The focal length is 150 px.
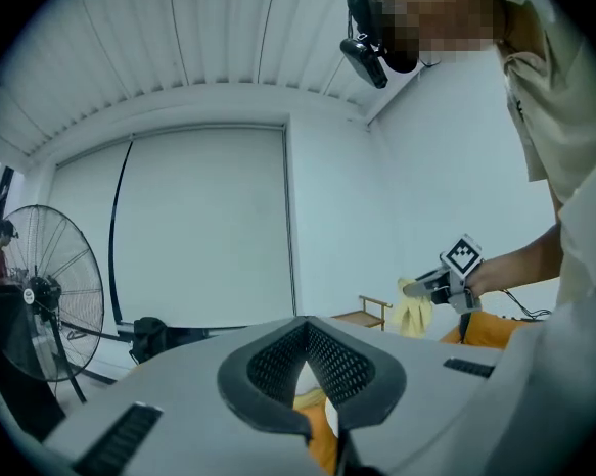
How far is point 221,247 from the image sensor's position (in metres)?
1.233

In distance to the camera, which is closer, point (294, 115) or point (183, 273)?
point (183, 273)

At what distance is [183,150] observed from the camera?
121.0cm

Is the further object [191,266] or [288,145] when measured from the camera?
[288,145]

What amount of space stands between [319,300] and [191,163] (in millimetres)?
1703

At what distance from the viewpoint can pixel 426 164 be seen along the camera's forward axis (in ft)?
3.452

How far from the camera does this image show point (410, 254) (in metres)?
1.300

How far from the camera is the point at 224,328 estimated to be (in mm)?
1221

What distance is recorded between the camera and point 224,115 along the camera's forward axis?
1217 millimetres

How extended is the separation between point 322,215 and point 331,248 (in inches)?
11.86

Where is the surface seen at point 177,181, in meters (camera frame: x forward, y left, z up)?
(1.180, 1.115, 0.521)

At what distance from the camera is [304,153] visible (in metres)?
1.323

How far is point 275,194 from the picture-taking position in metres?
1.389

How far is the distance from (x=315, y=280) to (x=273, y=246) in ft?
1.511

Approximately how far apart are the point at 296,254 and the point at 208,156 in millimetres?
1252

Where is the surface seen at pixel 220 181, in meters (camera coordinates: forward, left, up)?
(1.280, 0.707, 0.514)

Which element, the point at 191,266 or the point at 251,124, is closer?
the point at 191,266
